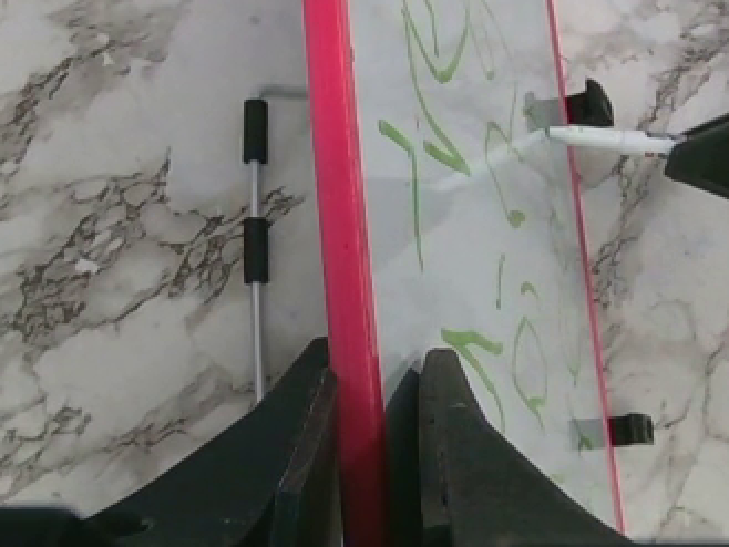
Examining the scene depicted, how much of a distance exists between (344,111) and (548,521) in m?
0.07

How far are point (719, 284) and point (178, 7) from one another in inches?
11.54

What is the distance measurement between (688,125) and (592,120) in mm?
84

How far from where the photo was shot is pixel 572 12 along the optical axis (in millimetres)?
440

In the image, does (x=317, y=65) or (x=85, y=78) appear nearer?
(x=317, y=65)

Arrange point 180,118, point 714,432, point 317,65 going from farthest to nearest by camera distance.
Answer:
point 714,432 → point 180,118 → point 317,65

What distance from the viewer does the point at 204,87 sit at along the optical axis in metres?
0.37

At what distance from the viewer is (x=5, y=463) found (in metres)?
0.31

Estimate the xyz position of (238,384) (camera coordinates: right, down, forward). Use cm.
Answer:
(-4.9, 4.4, 34.7)

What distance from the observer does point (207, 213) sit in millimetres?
357

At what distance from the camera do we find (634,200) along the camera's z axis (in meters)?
0.43

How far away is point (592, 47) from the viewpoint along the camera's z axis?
0.44 meters

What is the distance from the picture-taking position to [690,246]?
1.423ft

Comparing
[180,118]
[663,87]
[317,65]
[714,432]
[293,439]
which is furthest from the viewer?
[663,87]

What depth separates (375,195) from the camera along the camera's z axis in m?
0.14

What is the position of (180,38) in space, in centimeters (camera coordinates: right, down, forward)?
(-7.7, -9.9, 36.9)

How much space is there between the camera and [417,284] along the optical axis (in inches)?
5.84

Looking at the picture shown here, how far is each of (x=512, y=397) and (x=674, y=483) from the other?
0.23 meters

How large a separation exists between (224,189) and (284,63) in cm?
6.5

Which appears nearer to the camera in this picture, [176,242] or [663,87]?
[176,242]

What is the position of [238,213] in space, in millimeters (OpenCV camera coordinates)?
(-52, -25, 361)

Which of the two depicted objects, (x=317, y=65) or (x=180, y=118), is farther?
(x=180, y=118)

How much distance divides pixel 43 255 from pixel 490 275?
19.8 centimetres
